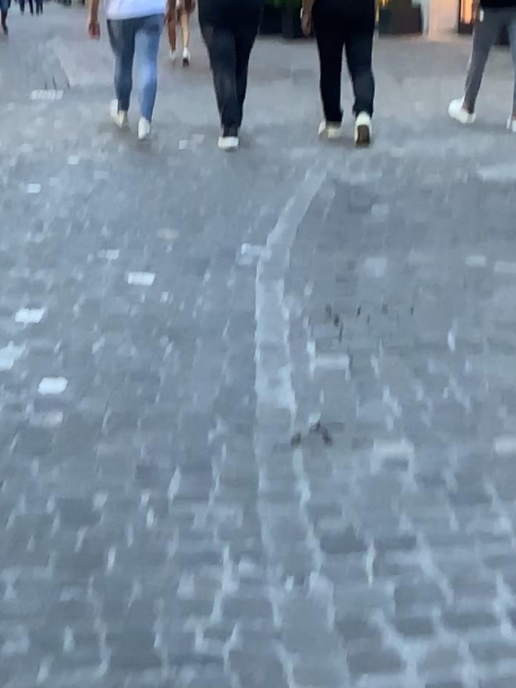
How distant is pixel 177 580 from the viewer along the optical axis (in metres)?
2.43

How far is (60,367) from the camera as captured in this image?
368cm

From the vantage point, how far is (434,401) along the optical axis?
11.2 ft

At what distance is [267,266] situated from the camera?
4940 millimetres

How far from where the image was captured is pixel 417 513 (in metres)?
2.74

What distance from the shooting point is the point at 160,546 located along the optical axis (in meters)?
2.57

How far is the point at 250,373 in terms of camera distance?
12.1 feet

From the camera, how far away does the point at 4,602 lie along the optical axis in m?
2.30

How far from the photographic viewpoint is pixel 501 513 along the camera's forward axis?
2.72 meters
